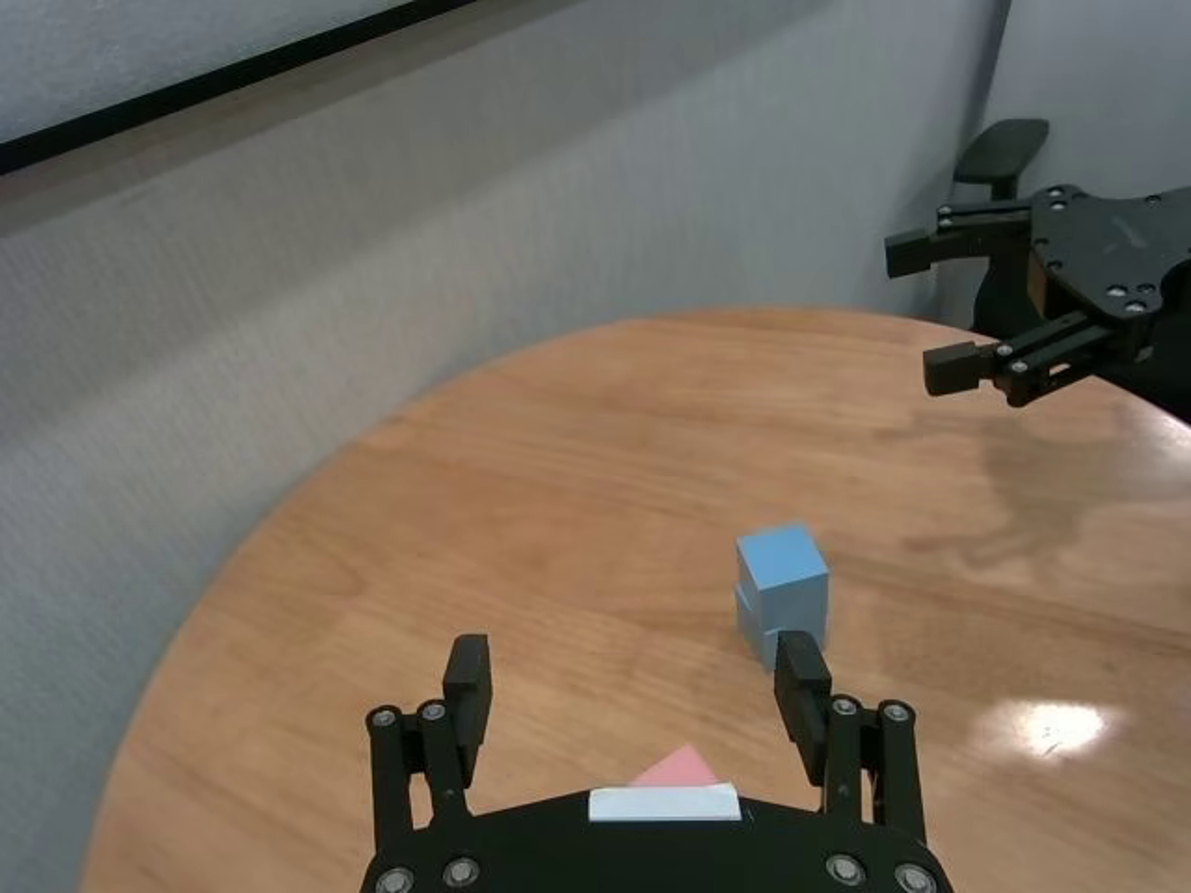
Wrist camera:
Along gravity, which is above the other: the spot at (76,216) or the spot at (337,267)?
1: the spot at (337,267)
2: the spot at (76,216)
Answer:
2
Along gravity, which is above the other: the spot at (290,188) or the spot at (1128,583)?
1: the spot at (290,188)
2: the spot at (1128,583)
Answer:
1
